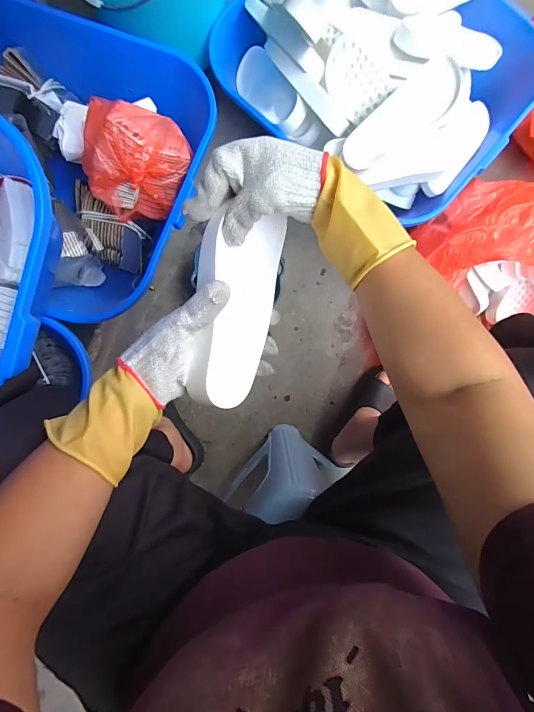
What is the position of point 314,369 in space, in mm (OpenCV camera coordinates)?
(115, 32, 856)

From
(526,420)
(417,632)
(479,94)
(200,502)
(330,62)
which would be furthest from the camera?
(479,94)

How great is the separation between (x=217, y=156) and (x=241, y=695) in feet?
1.313

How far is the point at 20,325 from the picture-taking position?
0.433 metres

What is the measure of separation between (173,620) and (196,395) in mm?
206

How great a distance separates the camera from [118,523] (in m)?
0.371

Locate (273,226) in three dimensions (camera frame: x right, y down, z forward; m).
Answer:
(0.008, -0.153, 0.419)

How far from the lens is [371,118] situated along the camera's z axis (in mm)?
665

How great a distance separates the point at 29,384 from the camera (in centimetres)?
45.9

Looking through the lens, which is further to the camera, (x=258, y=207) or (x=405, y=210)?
(x=405, y=210)

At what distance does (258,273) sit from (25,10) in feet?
2.494

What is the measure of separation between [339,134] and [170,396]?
0.634 meters

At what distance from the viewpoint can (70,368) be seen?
2.076 feet

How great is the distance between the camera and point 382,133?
671 mm

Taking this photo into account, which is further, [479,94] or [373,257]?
[479,94]

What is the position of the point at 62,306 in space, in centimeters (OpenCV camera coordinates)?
(-37.6, -9.1, 65.1)

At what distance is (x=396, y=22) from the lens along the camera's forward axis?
2.244 ft

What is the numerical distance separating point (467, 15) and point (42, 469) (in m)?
1.111

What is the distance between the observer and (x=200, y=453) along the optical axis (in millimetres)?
809

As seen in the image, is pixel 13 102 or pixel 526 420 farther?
pixel 13 102

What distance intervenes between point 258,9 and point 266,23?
0.112ft

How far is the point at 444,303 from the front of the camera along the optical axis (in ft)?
0.946

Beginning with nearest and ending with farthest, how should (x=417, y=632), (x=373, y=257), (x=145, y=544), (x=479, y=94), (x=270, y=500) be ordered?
1. (x=417, y=632)
2. (x=373, y=257)
3. (x=145, y=544)
4. (x=270, y=500)
5. (x=479, y=94)
